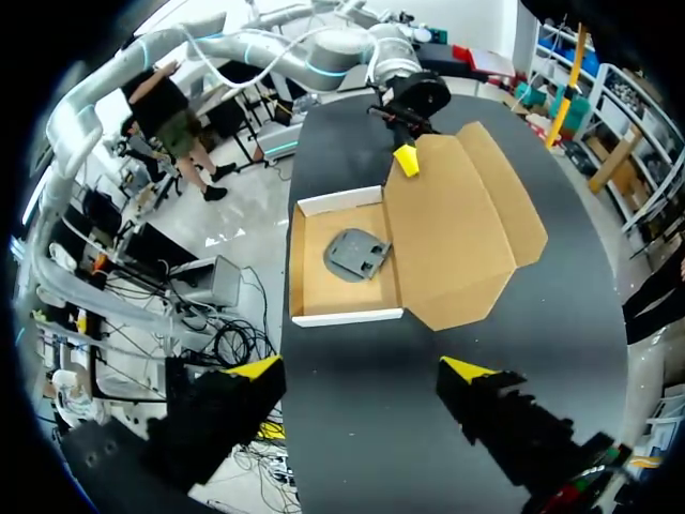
Q1. From the camera's point of view, is the tray at (349, 318) more than 100 mm away?
1) Yes
2) No
A1. 1) Yes

Q2. Does the spot at (250, 171) lie farther from the camera than the spot at (470, 212)?
1) Yes
2) No
A2. 1) Yes

Q3. How far into the scene is the spot at (179, 190), counting from the camera?
1) 3939 mm
2) 1931 mm
3) 464 mm
4) 947 mm
A3. 2) 1931 mm

Q4. Tell me the distance from the viewpoint to the spot at (461, 376).
1) 159 mm
2) 78 mm
A4. 2) 78 mm

Q5. What's the z-distance of the spot at (307, 133) from the camera?
1) 509 mm
2) 361 mm
A5. 1) 509 mm

Q6. what is distance of the spot at (336, 106) to the camera
1) 555 mm
2) 396 mm
A6. 1) 555 mm

Q7. From the viewpoint of this shot, is the spot at (187, 182) under 790 mm away?
1) Yes
2) No
A7. 2) No

Q8. how far between the tray at (349, 318) and the spot at (461, 376)
1) 2185 mm
2) 462 mm
3) 1005 mm
4) 212 mm
A8. 4) 212 mm

